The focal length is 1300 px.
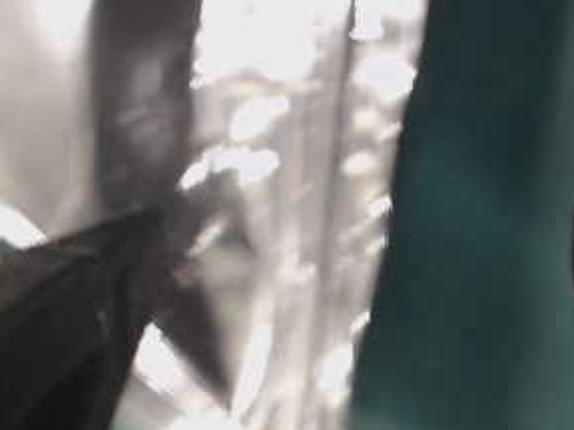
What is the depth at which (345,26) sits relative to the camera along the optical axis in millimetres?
193

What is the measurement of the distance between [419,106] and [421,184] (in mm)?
12

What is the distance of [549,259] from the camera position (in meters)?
0.187

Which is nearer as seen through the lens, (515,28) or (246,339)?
(515,28)

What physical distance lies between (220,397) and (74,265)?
10.8cm

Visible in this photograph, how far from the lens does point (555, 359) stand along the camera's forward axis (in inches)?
7.53

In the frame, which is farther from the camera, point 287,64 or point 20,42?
point 20,42

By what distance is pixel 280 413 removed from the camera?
0.231 metres

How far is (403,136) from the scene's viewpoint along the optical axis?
0.200m

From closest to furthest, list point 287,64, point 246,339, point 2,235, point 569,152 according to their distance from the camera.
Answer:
point 569,152 < point 287,64 < point 246,339 < point 2,235

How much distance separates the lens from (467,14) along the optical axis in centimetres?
18.6

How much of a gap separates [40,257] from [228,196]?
0.090 m

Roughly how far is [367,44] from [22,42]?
74 mm

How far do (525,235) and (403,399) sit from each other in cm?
4.1

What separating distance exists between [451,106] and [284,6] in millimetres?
31

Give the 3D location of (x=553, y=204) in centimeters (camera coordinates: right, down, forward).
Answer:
(3.8, -0.2, 18.4)

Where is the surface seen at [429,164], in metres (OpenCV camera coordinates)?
(0.022, -0.008, 0.198)

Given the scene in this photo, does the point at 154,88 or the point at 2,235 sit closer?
the point at 154,88

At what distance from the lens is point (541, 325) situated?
0.191 m

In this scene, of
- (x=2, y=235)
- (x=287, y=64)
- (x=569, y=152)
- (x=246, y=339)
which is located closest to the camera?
(x=569, y=152)

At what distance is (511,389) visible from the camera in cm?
19.8

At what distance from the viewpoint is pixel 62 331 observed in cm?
13.3

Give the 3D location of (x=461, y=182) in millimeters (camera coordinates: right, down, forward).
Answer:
(26, -5, 194)
